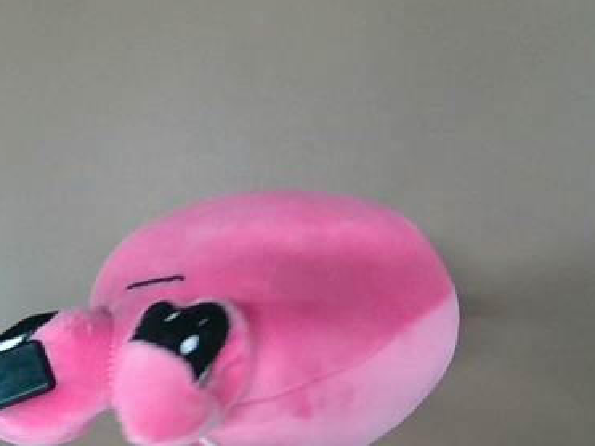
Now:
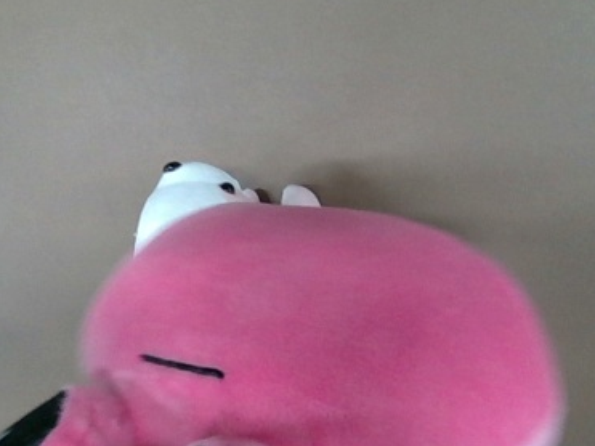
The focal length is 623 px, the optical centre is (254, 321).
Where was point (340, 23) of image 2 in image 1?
[384, 126]
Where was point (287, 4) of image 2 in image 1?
[340, 108]
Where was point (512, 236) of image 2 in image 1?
[526, 314]
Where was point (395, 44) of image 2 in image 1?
[429, 146]
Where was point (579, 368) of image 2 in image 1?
[585, 437]
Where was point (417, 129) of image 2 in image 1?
[445, 217]
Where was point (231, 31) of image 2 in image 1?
[291, 127]
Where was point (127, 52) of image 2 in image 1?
[202, 139]
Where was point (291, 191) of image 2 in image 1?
hidden
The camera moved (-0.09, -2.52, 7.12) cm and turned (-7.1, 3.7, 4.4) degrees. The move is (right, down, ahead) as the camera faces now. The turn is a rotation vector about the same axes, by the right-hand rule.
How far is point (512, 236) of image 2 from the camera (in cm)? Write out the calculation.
Same point in image 1: (526, 314)
Lens distortion: small
With the camera's turn undone = (526, 314) rotated by (7.1, -3.7, -4.4) degrees = (478, 218)
Disparity in x = 478 - 512 = -34 px
Pixels from centre = 478 - 254 = 224 px
Depth = (focal length · move right - pixels from centre · move ahead) / disparity = (623 · (-0.09) - 224 · 7.12) / (-34) = (-56.07 - 1594.88) / (-34) = -1650.95 / (-34) = 48.6 cm
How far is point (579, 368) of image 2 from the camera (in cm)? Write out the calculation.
Same point in image 1: (585, 437)
Lens distortion: small
With the camera's turn undone = (585, 437) rotated by (7.1, -3.7, -4.4) degrees = (536, 333)
Disparity in x = 536 - 579 = -43 px
Pixels from centre = 536 - 254 = 282 px
Depth = (focal length · move right - pixels from centre · move ahead) / disparity = (623 · (-0.09) - 282 · 7.12) / (-43) = (-56.07 - 2007.84) / (-43) = -2063.91 / (-43) = 48.0 cm
